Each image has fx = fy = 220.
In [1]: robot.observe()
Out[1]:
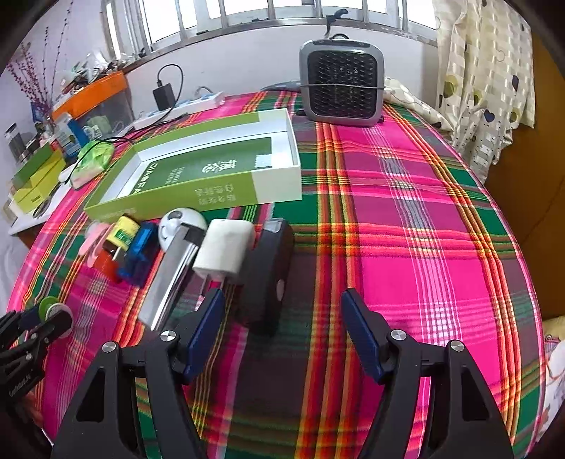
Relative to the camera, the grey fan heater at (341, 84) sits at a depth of 22.4 centimeters.
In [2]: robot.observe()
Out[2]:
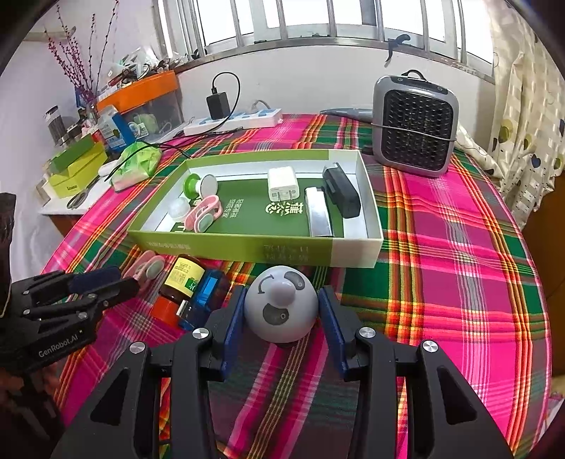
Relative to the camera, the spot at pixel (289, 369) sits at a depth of 12.2 centimeters.
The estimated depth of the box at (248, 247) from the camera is 16.8 centimeters.
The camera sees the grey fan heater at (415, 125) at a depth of 20.3 centimeters.
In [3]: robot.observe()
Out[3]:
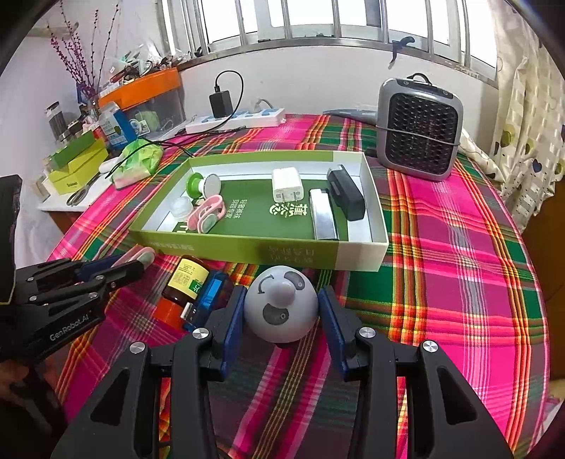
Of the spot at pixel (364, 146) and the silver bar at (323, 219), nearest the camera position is the silver bar at (323, 219).
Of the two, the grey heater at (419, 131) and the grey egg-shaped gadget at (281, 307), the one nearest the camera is the grey egg-shaped gadget.
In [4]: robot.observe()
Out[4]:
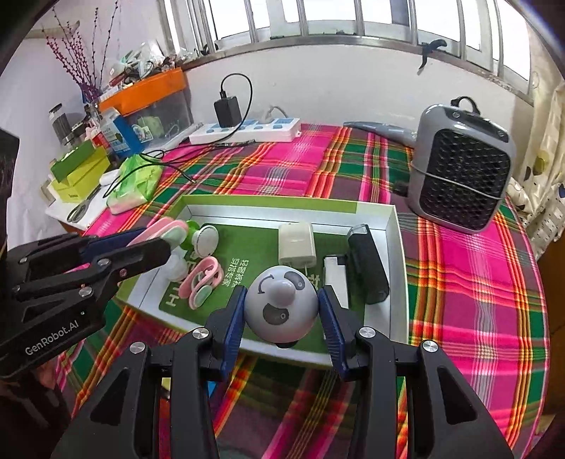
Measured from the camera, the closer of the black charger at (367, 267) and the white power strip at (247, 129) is the black charger.
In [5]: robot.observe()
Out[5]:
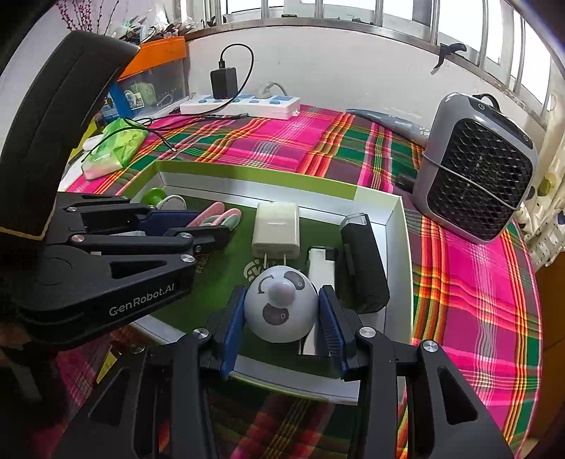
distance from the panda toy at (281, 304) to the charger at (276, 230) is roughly 5.9 centimeters
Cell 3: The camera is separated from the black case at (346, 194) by 19.5 centimeters.
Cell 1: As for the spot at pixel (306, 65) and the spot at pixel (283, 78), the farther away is the spot at pixel (283, 78).
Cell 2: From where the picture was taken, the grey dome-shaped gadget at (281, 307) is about 10.2 centimeters away.
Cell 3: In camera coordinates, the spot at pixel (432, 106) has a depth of 17.4 centimeters.
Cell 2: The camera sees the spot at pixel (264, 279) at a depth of 11.2 centimeters.
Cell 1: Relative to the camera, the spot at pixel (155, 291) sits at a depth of 12.4 centimeters.
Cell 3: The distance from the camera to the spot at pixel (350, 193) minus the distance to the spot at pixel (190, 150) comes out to -20.4 centimeters.
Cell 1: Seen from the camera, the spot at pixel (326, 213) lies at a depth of 16.9 centimeters.
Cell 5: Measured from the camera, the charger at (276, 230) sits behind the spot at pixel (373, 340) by 7.7 centimeters.
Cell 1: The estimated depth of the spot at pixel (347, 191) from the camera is 18.4 centimeters.
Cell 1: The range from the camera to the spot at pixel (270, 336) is 11.5 centimeters.
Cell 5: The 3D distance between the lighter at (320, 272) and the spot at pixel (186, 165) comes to 15.6 centimeters.
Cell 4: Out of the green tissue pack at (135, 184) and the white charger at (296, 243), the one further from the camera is the green tissue pack.
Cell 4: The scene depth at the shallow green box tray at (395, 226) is 17.3 centimeters.
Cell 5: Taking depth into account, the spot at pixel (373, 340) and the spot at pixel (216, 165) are 17.5 centimeters apart.
